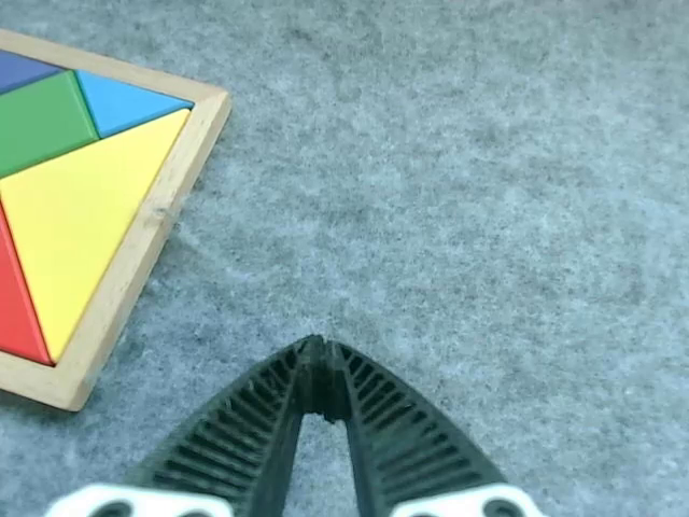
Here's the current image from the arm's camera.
- distance camera to point (141, 77): 184mm
- sensor-to-point (408, 149) distance: 181mm
- point (80, 208) depth value: 163mm
- depth reading for point (120, 35): 200mm
- depth margin point (78, 125) over point (243, 436): 85mm
- est. distance point (120, 35) to point (454, 164): 147mm
- distance from camera to point (454, 164): 179mm
